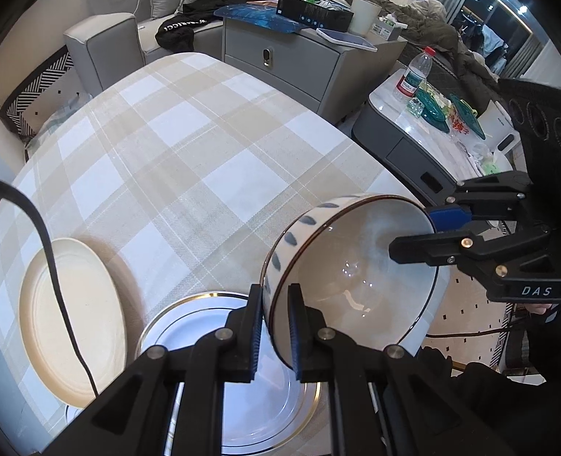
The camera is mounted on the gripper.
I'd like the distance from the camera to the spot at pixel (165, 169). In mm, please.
Roughly 249 mm.
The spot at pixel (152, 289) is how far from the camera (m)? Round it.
Looks like 0.20 m.
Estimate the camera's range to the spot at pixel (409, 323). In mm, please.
136 mm, roughly.
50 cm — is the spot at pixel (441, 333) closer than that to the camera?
No.
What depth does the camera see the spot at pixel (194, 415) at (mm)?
41 mm from the camera.
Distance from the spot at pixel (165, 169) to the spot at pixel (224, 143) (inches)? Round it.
Looks like 3 in.
